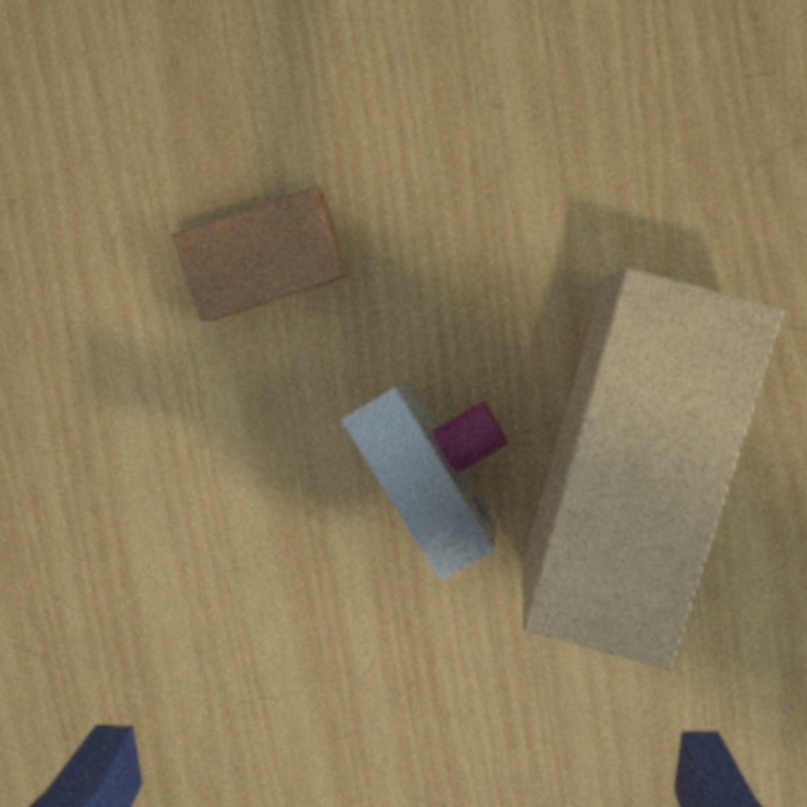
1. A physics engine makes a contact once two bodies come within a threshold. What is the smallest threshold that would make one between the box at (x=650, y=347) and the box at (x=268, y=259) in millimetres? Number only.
86
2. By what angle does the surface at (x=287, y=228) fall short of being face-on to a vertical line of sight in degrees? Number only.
0
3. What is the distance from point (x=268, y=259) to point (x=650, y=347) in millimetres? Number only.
135
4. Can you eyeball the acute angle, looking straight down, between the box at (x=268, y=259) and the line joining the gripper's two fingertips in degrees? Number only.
18
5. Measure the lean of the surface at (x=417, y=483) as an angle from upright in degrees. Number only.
90
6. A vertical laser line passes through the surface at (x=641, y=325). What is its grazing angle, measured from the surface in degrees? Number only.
90
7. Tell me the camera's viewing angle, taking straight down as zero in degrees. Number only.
10
